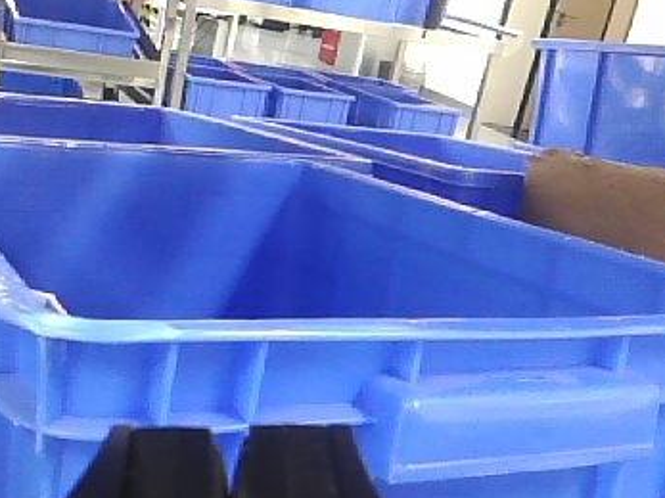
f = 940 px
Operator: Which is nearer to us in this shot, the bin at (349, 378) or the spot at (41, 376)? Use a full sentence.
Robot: For the bin at (349, 378) versus the spot at (41, 376), closer to the camera is the spot at (41, 376).
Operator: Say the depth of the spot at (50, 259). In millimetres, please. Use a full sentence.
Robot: The camera is separated from the spot at (50, 259) by 647 millimetres.
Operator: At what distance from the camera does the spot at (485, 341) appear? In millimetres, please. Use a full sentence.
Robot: The camera is separated from the spot at (485, 341) by 315 millimetres.
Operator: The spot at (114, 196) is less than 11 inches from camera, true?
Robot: no
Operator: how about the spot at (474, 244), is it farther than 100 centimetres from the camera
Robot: no
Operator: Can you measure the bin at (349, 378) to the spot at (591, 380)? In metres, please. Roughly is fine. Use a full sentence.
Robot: The segment joining the bin at (349, 378) and the spot at (591, 380) has a length of 0.09 metres.
